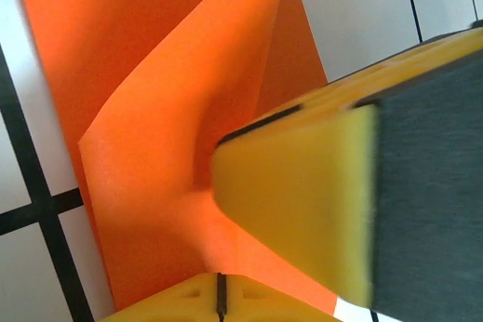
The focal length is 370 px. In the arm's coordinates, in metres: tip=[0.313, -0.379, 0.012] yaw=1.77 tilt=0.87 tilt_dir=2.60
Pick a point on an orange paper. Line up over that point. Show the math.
Orange paper: pixel (173, 36)
Spot straight below the gripper: (221, 293)
Error right in the picture ≈ -0.015 m
Error up in the picture ≈ 0.065 m
Picture right, in the arm's axes = (cos(yaw), sin(yaw)) = (cos(1.77), sin(1.77)) = (-0.198, 0.980)
Picture up, in the arm's axes = (-sin(yaw), cos(yaw)) = (-0.980, -0.198)
Move = error right * picture right + error up * picture up = -0.015 * (-0.198, 0.980) + 0.065 * (-0.980, -0.198) = (-0.061, -0.028) m
New position = tip + move = (0.313, -0.379) + (-0.061, -0.028) = (0.252, -0.407) m
Length of the move = sqrt((-0.061)^2 + (-0.028)^2) = 0.067 m
Lined up before moving (within 0.02 m)? 0.067 >= 0.02, so no
